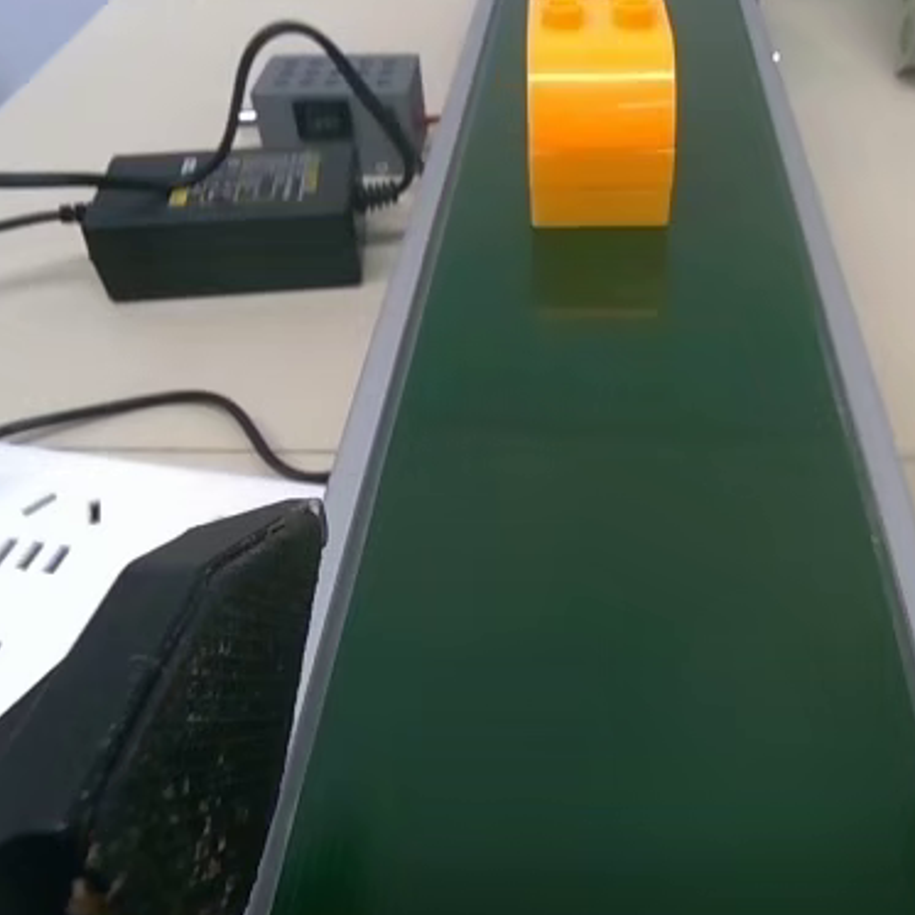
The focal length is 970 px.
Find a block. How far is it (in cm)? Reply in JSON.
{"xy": [599, 101], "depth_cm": 19.7}
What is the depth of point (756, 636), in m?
0.131
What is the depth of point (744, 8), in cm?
32.2
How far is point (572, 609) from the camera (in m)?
0.134
